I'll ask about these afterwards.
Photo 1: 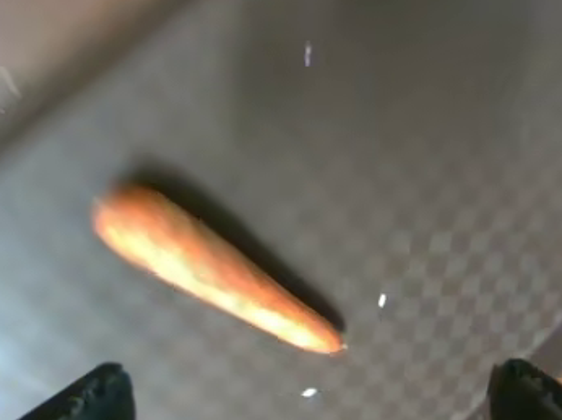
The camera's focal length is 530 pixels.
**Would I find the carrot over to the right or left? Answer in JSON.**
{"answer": "left"}

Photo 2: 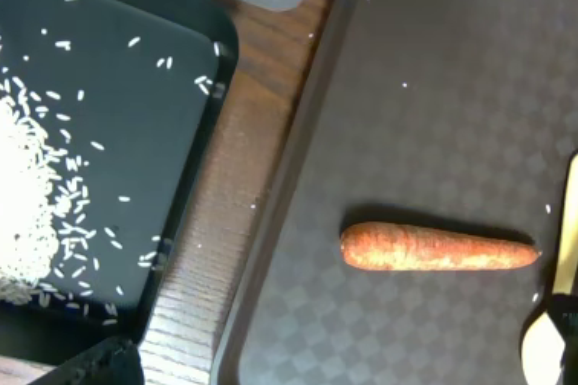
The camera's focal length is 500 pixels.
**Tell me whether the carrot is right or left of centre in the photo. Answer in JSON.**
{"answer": "right"}

